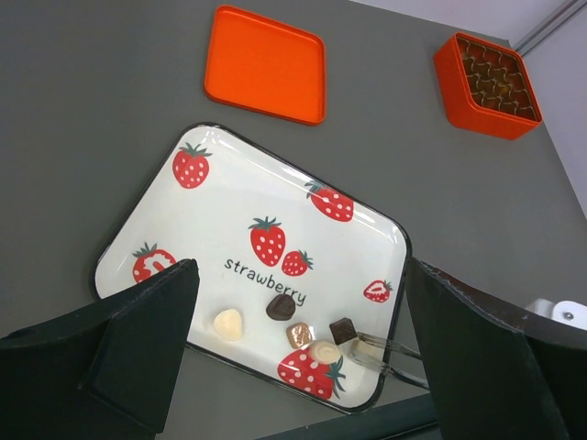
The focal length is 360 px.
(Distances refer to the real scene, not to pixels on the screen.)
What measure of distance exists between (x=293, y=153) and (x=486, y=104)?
40.6 centimetres

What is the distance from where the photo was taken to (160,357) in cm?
11.0

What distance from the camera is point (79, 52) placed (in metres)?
0.454

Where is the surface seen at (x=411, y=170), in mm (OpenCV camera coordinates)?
(187, -82, 590)

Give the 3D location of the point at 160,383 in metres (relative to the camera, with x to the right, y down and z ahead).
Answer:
(-0.043, 0.050, 0.110)

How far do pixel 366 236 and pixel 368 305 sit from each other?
0.320 ft

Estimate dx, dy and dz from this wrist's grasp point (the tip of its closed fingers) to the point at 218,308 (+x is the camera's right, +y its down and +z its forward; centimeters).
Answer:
(-9.0, 8.0, 25.4)

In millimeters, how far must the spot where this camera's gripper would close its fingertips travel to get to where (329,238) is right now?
340

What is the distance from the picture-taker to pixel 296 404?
15.73 inches

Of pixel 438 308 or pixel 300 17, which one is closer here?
pixel 438 308

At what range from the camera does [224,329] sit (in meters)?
0.381

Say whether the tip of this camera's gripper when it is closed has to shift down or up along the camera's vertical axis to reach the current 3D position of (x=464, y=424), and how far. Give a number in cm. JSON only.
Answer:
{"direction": "down", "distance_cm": 3.5}

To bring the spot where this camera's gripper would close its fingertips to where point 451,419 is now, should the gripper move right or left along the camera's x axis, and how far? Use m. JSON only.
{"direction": "right", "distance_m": 0.043}

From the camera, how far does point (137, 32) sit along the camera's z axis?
1.625 feet

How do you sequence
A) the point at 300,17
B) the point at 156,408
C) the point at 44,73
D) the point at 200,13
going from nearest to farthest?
the point at 156,408, the point at 44,73, the point at 200,13, the point at 300,17

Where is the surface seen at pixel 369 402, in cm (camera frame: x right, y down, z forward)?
(8.2, 21.1, 41.2)

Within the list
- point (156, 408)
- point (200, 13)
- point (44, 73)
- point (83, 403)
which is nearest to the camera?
point (83, 403)

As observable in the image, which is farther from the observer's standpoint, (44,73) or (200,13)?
(200,13)

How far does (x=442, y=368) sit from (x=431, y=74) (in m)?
0.718

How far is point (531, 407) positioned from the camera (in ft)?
0.219

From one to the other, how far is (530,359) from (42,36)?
0.584 m

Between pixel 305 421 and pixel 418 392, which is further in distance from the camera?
pixel 418 392

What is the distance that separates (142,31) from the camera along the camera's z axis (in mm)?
499

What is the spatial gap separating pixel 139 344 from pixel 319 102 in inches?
20.78

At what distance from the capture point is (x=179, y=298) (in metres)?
0.127

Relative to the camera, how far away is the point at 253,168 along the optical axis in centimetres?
48.1

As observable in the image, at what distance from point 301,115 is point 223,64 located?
137 millimetres
